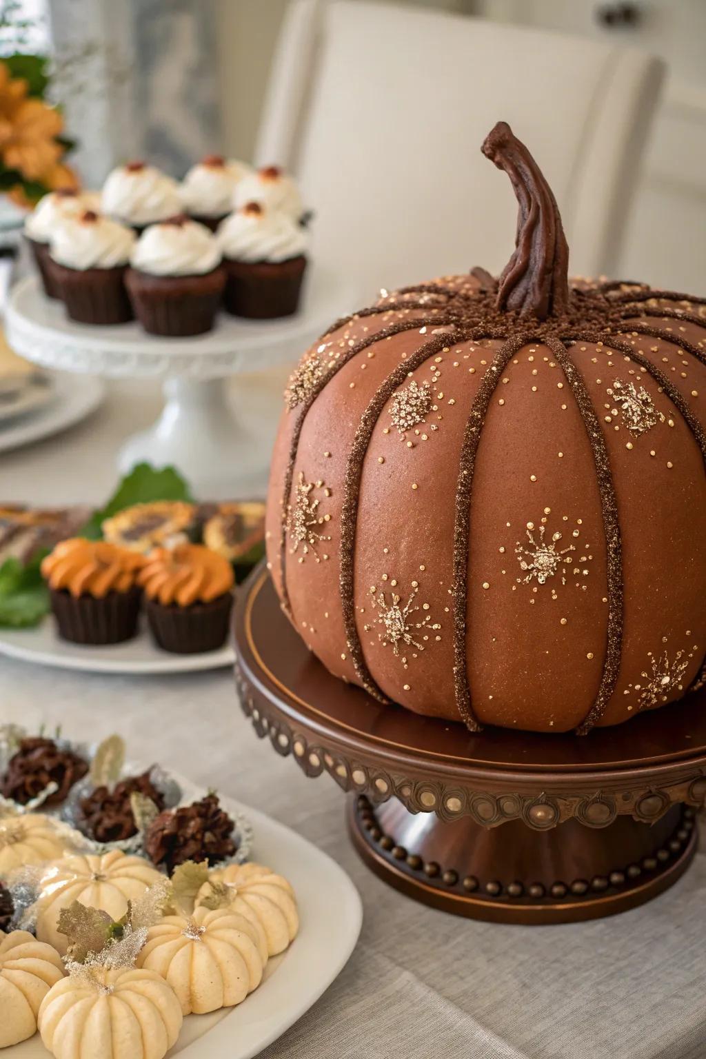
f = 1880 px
Prompt: Quick one: depth of the pumpkin-shaped cookie located at column 207, row 957 (meters)?
Response: 0.83

Prompt: Quick one: depth of the cupcake located at column 176, row 278 (meters)?
Response: 1.23

Prompt: How far is the cupcake located at column 176, row 278 to the pumpkin-shaped cookie located at column 207, row 957 (meters)?
Response: 0.54

Prompt: Distance of the dark brown cupcake liner located at column 176, row 300 from the lens (meters)?
Response: 1.22

Prompt: How much further from the lens than the orange frosting swirl located at column 91, row 568 is pixel column 276, row 228 (meters)?
Response: 0.20

